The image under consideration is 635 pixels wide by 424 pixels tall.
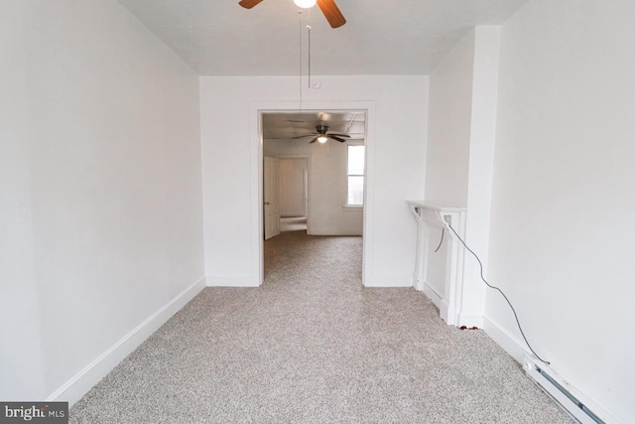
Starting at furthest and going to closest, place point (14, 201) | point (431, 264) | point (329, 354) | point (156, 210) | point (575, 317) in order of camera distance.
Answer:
point (431, 264), point (156, 210), point (329, 354), point (575, 317), point (14, 201)

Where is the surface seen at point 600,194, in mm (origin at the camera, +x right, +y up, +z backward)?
(1354, 85, -1335)

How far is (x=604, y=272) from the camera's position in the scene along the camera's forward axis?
1.32 meters

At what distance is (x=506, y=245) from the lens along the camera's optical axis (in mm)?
2039

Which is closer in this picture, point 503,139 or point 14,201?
point 14,201

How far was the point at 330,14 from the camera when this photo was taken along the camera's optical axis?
163cm

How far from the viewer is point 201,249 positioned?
3.20m

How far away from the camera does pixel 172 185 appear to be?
253cm

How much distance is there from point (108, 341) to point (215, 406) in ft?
2.88

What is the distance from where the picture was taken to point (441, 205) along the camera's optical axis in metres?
2.53

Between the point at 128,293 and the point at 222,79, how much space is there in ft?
7.71

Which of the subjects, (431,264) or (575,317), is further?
(431,264)

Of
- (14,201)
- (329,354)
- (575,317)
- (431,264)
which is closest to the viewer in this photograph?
(14,201)

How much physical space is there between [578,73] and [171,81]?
2926 mm

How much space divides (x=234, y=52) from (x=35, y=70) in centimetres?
159

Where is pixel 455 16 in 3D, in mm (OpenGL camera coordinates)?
(1007, 1422, -2031)

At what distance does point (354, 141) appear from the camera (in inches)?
272

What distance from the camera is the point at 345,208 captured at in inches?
278

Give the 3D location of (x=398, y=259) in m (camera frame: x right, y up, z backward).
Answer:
(0.94, -0.56, -3.26)

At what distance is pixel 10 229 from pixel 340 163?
20.3 feet

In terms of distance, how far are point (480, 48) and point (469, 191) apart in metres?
1.10

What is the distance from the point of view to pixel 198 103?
10.1 feet

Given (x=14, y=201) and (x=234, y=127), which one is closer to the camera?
(x=14, y=201)
